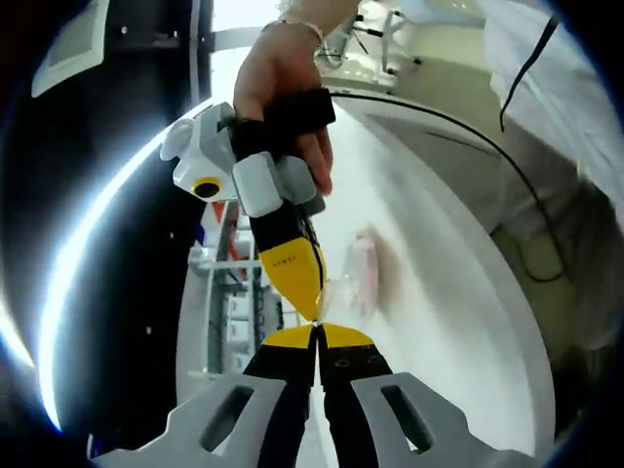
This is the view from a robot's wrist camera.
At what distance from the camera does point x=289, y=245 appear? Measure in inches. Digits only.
4.6
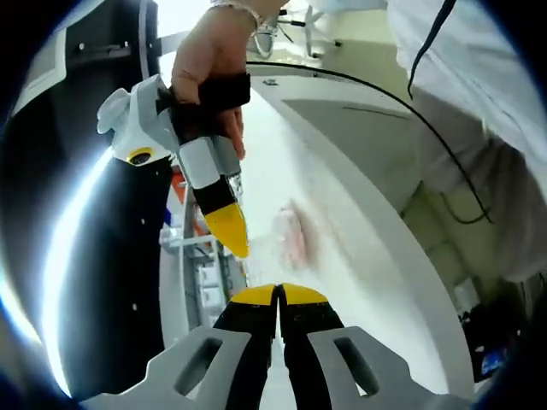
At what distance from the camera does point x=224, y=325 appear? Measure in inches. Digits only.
2.6
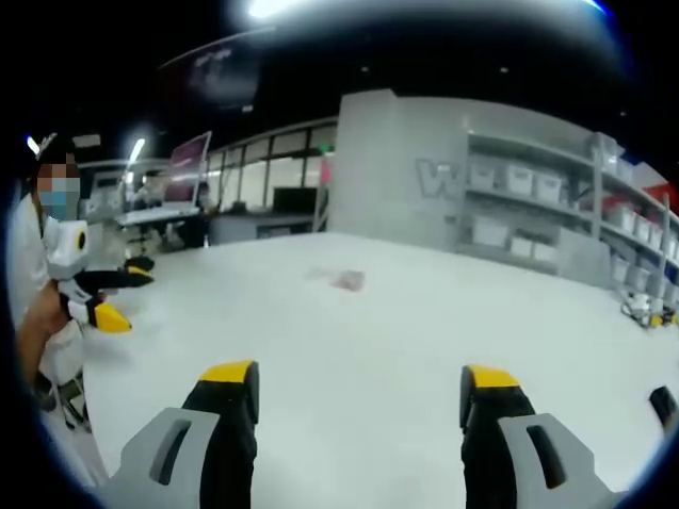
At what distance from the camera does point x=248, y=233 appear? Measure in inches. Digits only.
89.2
